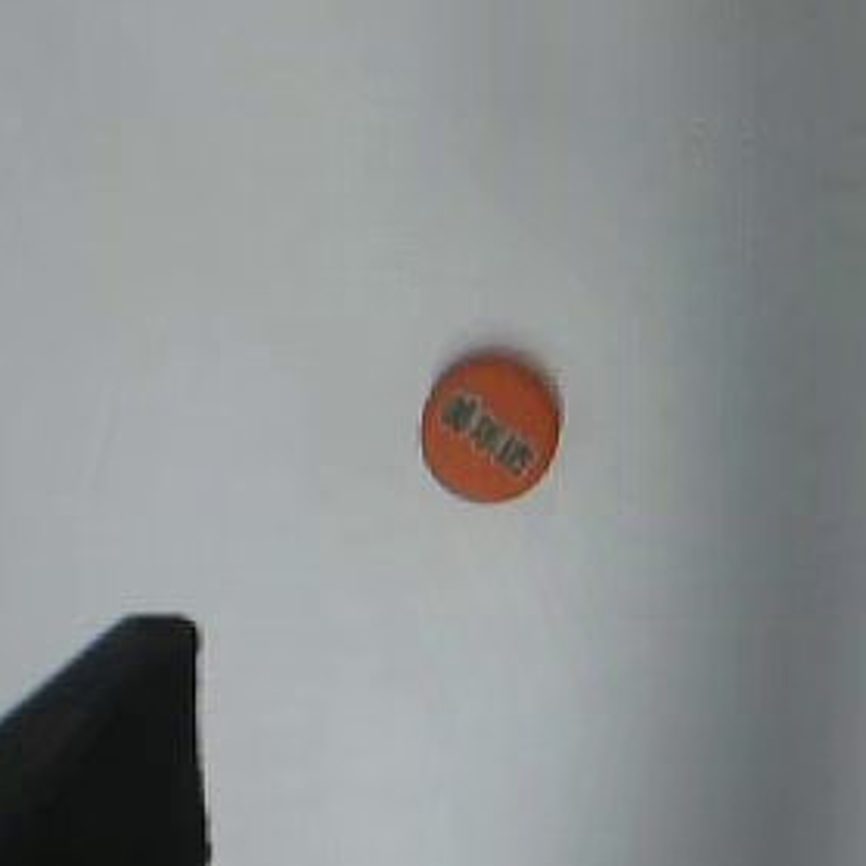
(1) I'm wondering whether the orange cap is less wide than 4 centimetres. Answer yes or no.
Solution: Yes
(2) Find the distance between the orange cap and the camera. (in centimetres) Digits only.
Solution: 32.3
